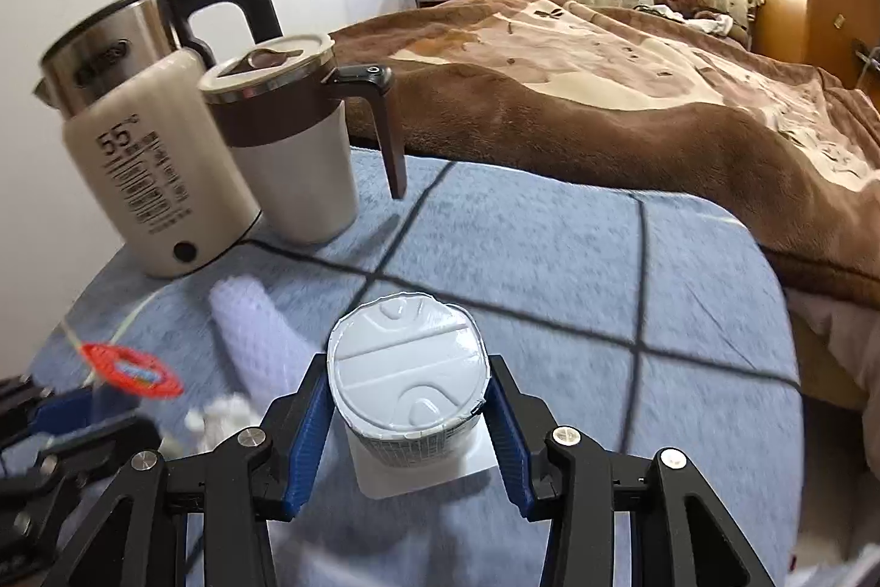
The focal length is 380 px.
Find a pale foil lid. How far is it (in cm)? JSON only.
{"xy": [405, 361], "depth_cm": 10.4}
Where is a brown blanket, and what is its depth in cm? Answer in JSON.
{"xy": [547, 86], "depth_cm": 51.6}
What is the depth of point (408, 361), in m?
0.103
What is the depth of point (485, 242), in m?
0.240
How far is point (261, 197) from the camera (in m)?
0.237
